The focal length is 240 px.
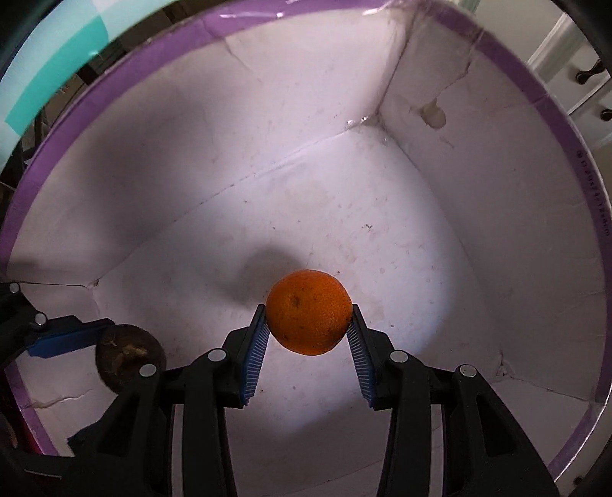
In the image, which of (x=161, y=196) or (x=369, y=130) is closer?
(x=161, y=196)

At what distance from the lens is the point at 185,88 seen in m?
0.072

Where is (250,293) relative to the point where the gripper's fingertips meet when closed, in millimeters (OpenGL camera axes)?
(-41, 9, -31)

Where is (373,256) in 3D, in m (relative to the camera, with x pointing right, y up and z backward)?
(0.046, -0.001, -0.163)

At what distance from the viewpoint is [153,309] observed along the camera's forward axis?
156 mm

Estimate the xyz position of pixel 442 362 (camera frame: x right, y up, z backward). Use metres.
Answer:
(0.105, -0.085, -0.149)

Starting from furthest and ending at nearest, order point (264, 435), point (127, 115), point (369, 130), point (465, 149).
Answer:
point (369, 130), point (264, 435), point (465, 149), point (127, 115)

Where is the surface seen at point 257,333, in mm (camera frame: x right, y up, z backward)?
(-22, -34, -97)

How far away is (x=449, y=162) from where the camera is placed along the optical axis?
5.27 inches

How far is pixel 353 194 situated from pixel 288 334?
112 millimetres

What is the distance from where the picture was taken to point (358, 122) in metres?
0.170

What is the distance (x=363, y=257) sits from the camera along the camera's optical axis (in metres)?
0.163

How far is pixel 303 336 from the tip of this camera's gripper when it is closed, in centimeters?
2.6

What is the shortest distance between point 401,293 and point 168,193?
17.5cm

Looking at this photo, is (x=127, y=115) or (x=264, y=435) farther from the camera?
(x=264, y=435)

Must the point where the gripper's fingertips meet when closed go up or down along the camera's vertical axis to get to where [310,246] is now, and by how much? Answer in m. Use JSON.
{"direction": "up", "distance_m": 0.042}

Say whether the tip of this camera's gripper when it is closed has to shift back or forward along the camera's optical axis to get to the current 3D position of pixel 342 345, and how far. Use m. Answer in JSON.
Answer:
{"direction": "forward", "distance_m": 0.028}

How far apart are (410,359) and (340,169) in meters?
0.143

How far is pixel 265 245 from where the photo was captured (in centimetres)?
16.4

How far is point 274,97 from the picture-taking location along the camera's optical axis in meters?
0.106

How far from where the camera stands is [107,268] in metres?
0.154

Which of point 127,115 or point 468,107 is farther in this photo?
point 468,107

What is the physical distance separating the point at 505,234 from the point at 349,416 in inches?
6.71

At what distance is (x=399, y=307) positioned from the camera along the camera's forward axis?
6.16 inches

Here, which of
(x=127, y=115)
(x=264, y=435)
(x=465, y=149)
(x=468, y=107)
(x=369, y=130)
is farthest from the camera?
(x=369, y=130)

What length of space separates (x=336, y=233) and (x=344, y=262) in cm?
2.1

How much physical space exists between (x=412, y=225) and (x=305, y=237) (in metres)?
0.082
